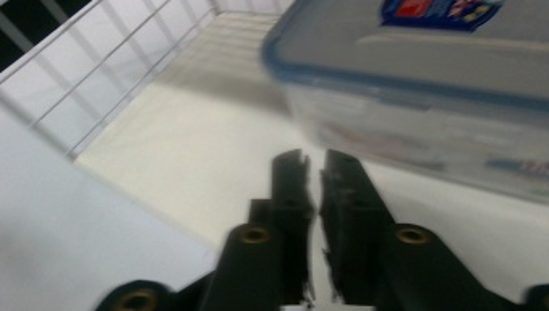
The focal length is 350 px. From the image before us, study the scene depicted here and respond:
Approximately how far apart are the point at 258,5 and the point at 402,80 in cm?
18.3

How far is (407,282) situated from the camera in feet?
0.195

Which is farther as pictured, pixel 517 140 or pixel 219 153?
pixel 219 153

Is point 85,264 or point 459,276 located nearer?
point 459,276

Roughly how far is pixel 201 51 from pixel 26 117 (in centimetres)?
11.6

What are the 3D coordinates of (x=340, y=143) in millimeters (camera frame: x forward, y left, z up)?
(146, -28, 5)

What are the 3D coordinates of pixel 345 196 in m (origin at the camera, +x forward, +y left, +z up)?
(0.081, -0.017, -0.010)

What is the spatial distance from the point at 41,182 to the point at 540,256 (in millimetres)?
274

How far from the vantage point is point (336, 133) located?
0.465ft

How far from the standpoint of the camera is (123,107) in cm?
25.8

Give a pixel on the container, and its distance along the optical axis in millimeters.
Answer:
(455, 76), 100 millimeters

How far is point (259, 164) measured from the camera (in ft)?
0.560

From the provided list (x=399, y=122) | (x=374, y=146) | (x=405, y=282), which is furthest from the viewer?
(x=374, y=146)

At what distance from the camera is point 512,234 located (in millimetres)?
117

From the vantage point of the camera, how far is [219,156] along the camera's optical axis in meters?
0.182

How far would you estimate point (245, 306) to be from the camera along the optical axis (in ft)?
0.176

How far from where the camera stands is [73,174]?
0.233 m

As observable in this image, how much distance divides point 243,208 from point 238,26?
156mm
